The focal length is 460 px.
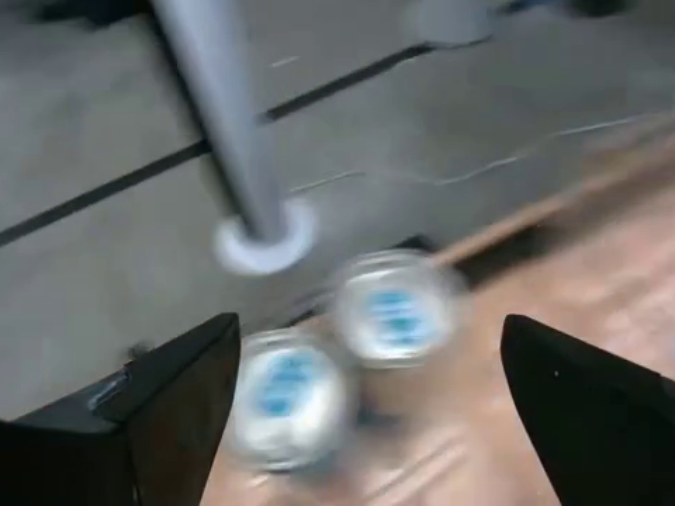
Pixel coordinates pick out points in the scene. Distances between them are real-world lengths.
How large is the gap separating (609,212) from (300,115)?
1420 mm

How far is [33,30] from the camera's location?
2.21m

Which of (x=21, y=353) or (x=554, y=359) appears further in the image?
(x=21, y=353)

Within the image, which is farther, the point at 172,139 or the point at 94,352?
the point at 172,139

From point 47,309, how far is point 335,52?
4.614 ft

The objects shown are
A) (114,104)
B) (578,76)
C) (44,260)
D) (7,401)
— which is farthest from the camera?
(114,104)

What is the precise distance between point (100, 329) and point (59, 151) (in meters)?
0.86

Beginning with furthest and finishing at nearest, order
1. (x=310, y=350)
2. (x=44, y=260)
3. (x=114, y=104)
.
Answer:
1. (x=114, y=104)
2. (x=44, y=260)
3. (x=310, y=350)

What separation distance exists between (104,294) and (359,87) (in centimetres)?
113.4

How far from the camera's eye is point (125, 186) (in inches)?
62.13

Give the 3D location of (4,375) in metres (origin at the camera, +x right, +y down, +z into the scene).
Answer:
(-0.946, 0.350, 1.236)

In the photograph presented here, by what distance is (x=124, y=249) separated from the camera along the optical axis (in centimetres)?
142.7

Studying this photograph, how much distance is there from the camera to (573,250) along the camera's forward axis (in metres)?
0.34

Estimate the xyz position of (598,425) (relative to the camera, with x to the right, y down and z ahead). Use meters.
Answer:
(0.042, 0.028, 0.074)

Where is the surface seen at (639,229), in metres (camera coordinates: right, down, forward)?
(0.222, -0.017, 0.344)

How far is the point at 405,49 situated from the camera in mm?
1788

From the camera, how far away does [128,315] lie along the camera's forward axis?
4.243 ft

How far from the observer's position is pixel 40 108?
188.3 centimetres

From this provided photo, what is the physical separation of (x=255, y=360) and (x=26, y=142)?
208.0 centimetres

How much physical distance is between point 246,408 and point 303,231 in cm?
121.6

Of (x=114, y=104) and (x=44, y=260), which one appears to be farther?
(x=114, y=104)

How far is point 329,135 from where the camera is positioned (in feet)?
5.18

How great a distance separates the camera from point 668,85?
153.5 cm
